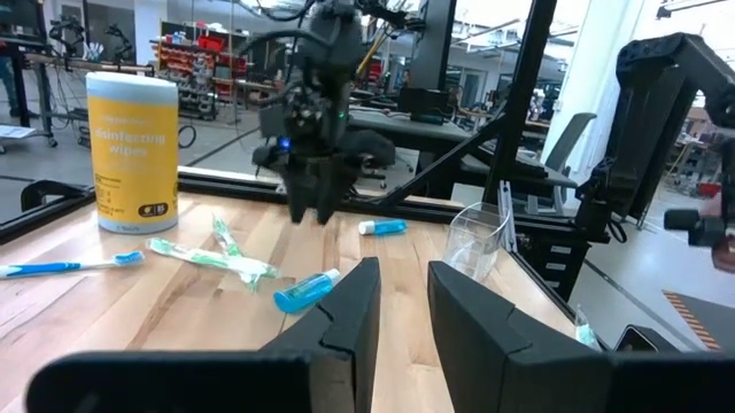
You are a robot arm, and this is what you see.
**Question:** Hey, which is nearer the camera, the surface at [168, 168] or the surface at [252, 336]?
**Answer:** surface at [252, 336]

**Question:** In this picture, how far from the camera is the surface at [171, 318] in millimetres? Digits only.
**Answer:** 333

**Question:** When you look at this photo, can you tell me which of the two, the surface at [147, 337] or the surface at [628, 186], is positioned farther away from the camera that took it?
**Answer:** surface at [628, 186]

**Question:** How far is the surface at [419, 132] from where the picture was taken in millimetres? Digits only.
**Answer:** 1011

